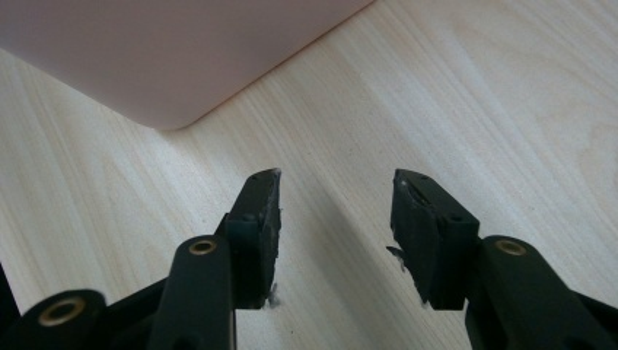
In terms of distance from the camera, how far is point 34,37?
0.08 meters

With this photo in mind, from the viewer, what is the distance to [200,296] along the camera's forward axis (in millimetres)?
56

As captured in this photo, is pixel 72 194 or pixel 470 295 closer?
pixel 470 295

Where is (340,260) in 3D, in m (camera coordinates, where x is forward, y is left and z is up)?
(0.133, -0.013, -0.036)

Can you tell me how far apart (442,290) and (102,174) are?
0.504 feet

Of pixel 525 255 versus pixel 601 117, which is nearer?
pixel 525 255

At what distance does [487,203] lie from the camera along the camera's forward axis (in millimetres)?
133

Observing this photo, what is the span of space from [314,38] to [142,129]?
0.09m

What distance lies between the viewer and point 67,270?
5.63 inches

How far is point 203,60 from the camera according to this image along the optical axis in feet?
0.38

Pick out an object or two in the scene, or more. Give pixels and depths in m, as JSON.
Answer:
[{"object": "pink box", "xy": [168, 51], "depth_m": 0.103}]

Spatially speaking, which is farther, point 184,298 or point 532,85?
point 532,85

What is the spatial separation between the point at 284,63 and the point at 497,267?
126 millimetres

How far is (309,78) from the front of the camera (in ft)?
0.49

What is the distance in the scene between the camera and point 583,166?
0.433ft

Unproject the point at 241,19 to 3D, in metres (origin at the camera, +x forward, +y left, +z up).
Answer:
(0.110, 0.024, 0.054)

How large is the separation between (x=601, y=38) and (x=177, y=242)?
0.694 ft

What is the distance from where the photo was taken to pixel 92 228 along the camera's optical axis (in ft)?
0.48
